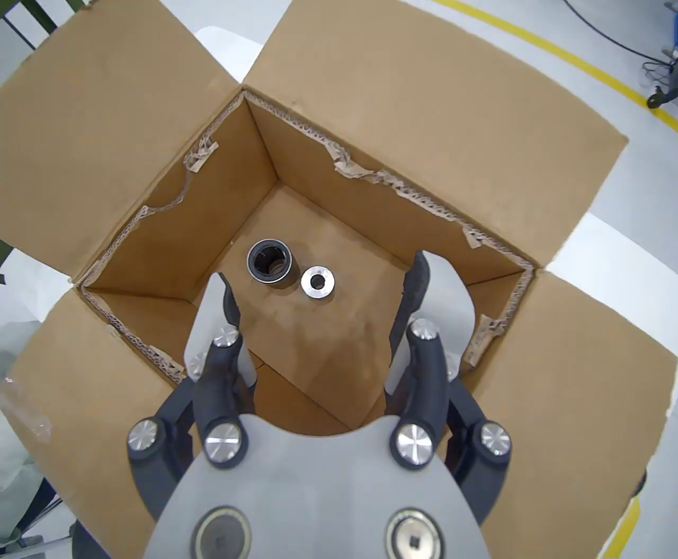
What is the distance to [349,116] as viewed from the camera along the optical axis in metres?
0.204

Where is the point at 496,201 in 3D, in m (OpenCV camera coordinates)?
(0.127, -0.051, 0.185)

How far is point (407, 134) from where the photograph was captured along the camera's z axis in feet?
0.640

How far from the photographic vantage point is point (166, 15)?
7.18 inches

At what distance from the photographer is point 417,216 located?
22.2cm

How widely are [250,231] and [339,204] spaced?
13.7cm

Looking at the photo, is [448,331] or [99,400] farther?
[99,400]

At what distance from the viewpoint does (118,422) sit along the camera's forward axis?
0.174m

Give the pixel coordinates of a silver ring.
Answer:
(319, 282)

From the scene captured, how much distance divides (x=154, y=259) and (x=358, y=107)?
24.1cm

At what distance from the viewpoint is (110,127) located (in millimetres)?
185

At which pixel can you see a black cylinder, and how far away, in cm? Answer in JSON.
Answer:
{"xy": [269, 260], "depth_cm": 31.0}

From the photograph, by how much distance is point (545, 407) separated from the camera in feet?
0.527

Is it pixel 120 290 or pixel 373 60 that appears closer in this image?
pixel 373 60

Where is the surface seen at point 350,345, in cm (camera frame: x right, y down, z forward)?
(2.7, 10.0, 32.5)

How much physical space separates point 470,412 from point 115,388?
23.3 cm

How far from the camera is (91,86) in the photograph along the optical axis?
17.2cm

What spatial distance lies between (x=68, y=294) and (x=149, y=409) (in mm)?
116

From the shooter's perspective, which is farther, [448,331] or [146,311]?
[146,311]
